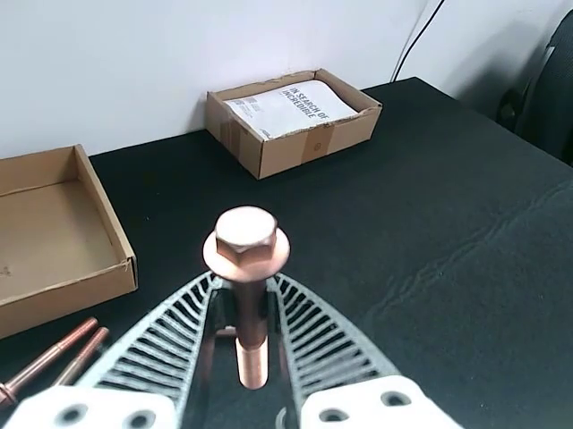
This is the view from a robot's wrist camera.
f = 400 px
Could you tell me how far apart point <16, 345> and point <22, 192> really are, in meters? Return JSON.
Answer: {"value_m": 0.219}
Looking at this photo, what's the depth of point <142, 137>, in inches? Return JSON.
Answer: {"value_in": 21.8}
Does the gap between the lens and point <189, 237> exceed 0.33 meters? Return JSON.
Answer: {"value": true}
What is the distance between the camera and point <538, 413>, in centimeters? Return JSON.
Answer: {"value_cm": 31.4}
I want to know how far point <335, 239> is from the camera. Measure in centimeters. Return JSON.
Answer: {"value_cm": 47.4}
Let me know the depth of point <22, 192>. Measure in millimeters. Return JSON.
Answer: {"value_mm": 478}
